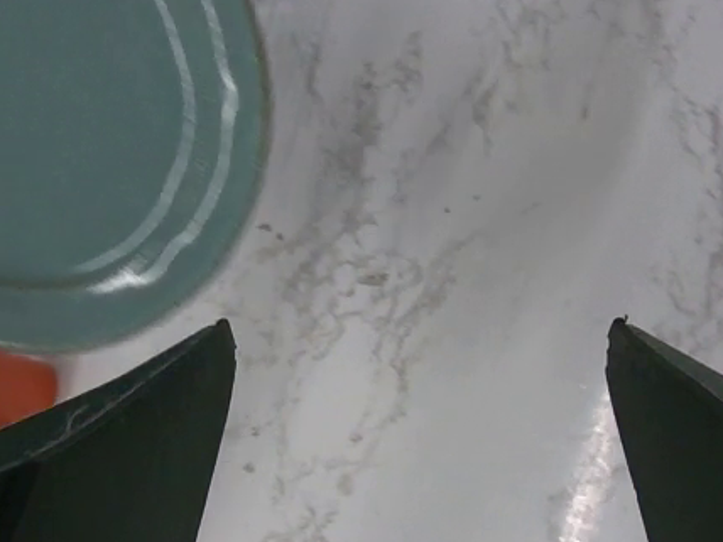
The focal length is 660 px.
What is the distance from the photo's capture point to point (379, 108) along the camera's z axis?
487 mm

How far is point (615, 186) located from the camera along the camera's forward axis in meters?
0.354

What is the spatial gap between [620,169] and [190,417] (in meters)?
0.299

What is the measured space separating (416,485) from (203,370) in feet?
0.961

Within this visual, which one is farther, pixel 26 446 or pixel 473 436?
pixel 473 436

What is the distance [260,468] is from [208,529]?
0.068 meters

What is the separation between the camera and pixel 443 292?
1.362ft

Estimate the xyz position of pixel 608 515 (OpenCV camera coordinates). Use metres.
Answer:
(0.123, 0.122, 0.321)

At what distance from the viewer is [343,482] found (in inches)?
17.09

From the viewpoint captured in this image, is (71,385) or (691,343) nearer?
(691,343)

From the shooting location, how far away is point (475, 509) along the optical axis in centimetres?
36.9

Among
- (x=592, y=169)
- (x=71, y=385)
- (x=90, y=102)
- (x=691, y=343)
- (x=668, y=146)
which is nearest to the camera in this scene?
(x=90, y=102)

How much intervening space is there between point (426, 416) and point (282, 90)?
0.311 metres

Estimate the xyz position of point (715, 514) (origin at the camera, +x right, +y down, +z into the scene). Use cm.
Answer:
(5.1, 3.5, 9.1)

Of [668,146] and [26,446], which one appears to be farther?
[668,146]

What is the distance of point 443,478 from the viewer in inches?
15.25

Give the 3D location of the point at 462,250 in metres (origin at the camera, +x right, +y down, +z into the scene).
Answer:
(0.064, -0.013, 0.412)

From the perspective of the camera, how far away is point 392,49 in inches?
19.34

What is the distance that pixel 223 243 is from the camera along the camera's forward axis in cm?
27.7

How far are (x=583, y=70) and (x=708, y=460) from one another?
0.337 meters

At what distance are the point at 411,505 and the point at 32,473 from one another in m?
0.346

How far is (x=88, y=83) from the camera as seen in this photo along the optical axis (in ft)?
0.904

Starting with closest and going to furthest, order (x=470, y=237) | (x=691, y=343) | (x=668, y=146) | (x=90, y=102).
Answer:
(x=90, y=102) < (x=691, y=343) < (x=668, y=146) < (x=470, y=237)
